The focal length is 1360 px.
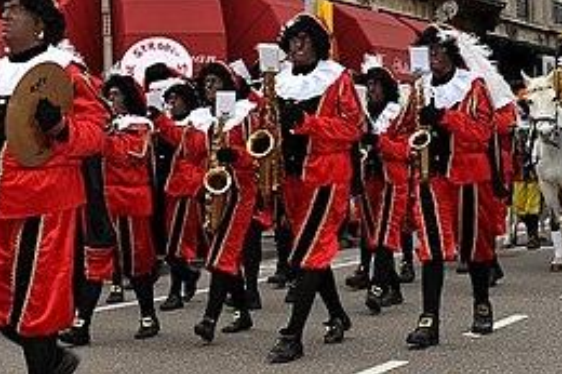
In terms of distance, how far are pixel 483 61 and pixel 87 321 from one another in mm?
3273

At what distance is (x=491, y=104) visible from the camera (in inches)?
366

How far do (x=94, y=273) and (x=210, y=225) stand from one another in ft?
6.90

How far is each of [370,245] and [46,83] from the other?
576 cm

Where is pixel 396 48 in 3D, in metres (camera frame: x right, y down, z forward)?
(2.18, -2.62, 25.98)

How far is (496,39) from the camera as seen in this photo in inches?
1365

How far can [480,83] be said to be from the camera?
9260 mm

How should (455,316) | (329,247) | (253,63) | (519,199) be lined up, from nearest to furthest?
(329,247) < (455,316) < (519,199) < (253,63)

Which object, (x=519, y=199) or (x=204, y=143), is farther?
(x=519, y=199)

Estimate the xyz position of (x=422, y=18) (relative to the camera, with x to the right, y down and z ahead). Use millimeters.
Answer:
(3146, -3766, 30653)

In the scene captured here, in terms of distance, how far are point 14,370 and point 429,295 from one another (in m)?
2.66

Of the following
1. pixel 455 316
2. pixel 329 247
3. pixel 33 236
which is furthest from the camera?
pixel 455 316

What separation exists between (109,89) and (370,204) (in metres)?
2.46

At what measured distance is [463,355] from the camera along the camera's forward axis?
330 inches

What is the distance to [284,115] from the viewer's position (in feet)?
27.7

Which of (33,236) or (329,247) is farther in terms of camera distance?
(329,247)

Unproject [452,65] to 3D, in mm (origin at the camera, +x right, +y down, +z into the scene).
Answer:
(1148, -816, 9267)

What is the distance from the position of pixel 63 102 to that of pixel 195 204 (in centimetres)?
447

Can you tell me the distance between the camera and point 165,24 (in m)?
21.2

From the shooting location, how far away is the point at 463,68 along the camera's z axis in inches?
368

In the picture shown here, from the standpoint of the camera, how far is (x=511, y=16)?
3610 centimetres

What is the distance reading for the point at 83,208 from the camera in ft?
20.8

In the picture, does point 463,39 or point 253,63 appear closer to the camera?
point 463,39
